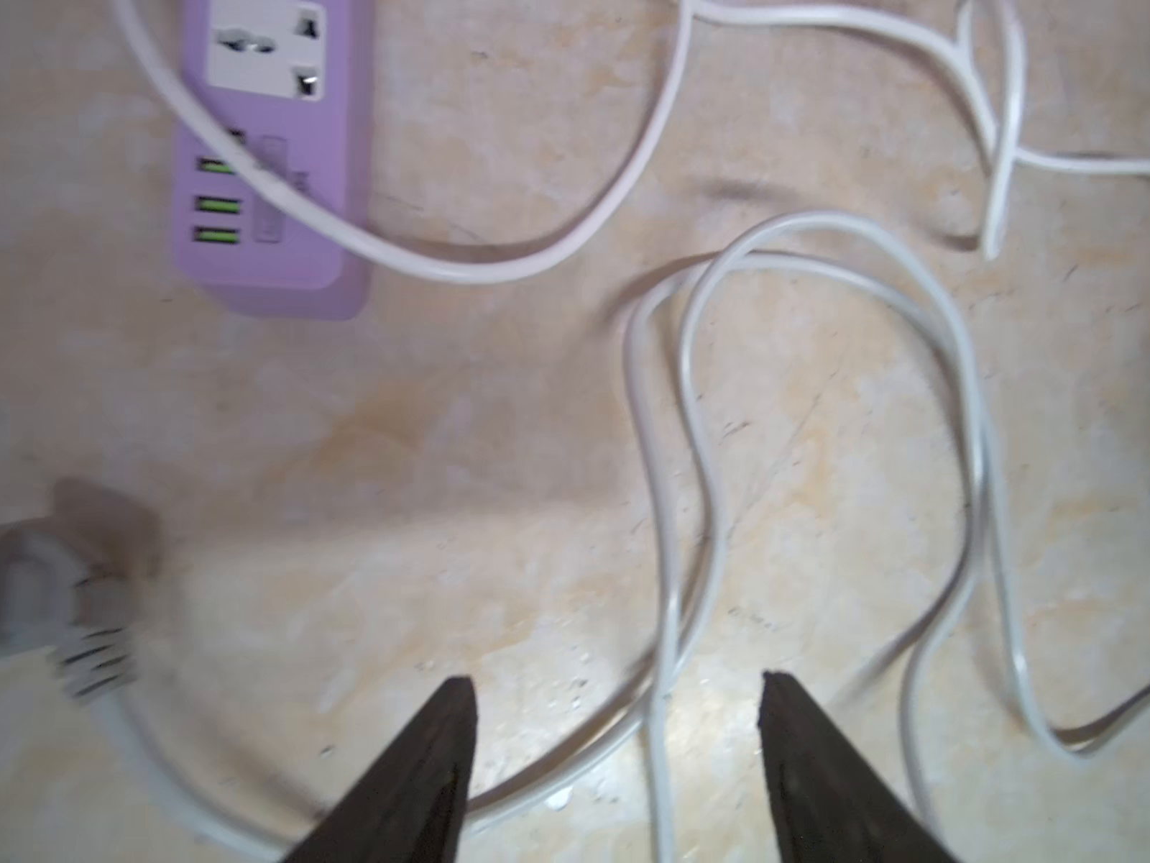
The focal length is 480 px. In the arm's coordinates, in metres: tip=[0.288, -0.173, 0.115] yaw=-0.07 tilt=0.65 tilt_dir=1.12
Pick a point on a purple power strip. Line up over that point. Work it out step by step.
Purple power strip: at (284, 91)
Going straight down, the gripper lands at: (544, 594)
Gap right in the image ≈ -0.094 m
Gap up in the image ≈ 0.164 m
Image right, in the arm's axes = (cos(yaw), sin(yaw)) = (cos(-0.07), sin(-0.07)) = (0.998, -0.070)
Image up, in the arm's axes = (-sin(yaw), cos(yaw)) = (0.070, 0.998)
Move = gap right × image right + gap up × image up = -0.094 × (0.998, -0.070) + 0.164 × (0.070, 0.998) = (-0.082, 0.170) m
Goal = tip + move = (0.288, -0.173) + (-0.082, 0.170) = (0.206, -0.003) m
Distance to move = √((-0.082)² + 0.170²) = 0.189 m
Lined up to begin with (within 0.02 m)? 0.189 ≥ 0.02, so no
